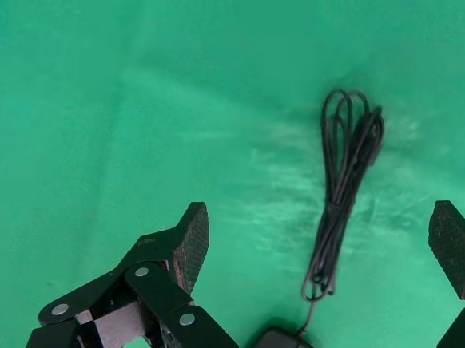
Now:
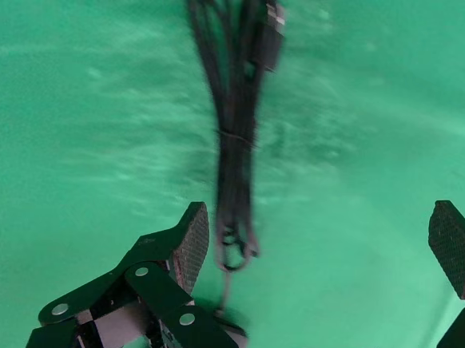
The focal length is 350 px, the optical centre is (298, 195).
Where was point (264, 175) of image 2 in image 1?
[353, 232]
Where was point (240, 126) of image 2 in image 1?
[343, 196]
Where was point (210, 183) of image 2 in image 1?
[314, 233]
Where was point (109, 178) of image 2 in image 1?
[246, 221]
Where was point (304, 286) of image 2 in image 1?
[370, 323]
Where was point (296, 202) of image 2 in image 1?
[374, 255]
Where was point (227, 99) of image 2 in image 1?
[337, 177]
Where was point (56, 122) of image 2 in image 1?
[222, 181]
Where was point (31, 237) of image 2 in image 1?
hidden
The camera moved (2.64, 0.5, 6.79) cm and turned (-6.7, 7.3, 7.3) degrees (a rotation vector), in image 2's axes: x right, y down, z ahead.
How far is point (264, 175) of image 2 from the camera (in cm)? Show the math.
Same point in image 1: (353, 232)
Lens distortion: small
Without the rotation = (353, 232) rotated by (6.7, -7.3, -7.3) degrees = (309, 186)
Disparity in x = 309 - 264 = 45 px
Pixels from centre = 309 - 298 = 11 px
Depth = (focal length × move right - pixels from centre × move ahead) / disparity = (350 × 2.64 - 11 × 6.79) / 45 = (924 - 74.69) / 45 = 849.31 / 45 = 18.9 cm
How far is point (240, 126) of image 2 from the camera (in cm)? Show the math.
Same point in image 1: (343, 196)
Lens distortion: small
Without the rotation = (343, 196) rotated by (6.7, -7.3, -7.3) degrees = (296, 152)
Disparity in x = 296 - 240 = 56 px
Pixels from centre = 296 - 298 = -2 px
Depth = (focal length × move right - pixels from centre × move ahead) / disparity = (350 × 2.64 - (-2) × 6.79) / 56 = (924 - (-13.58)) / 56 = 937.58 / 56 = 16.7 cm
